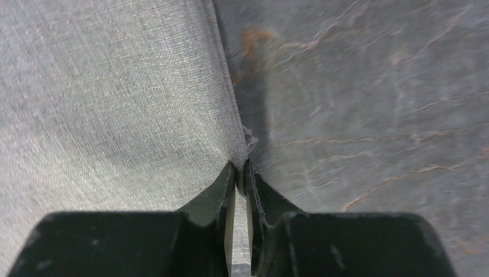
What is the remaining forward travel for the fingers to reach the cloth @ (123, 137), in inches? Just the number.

0.3

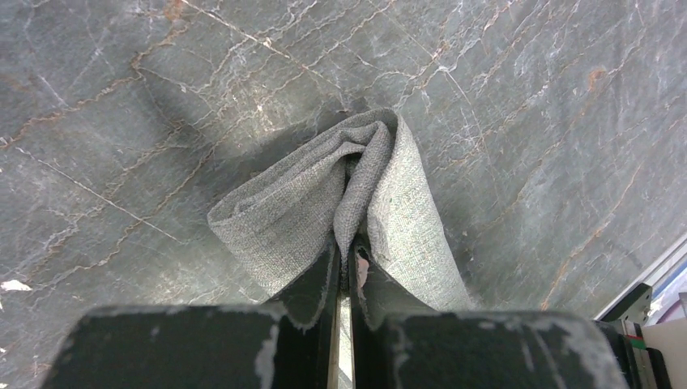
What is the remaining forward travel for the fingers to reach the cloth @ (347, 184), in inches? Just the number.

1.0

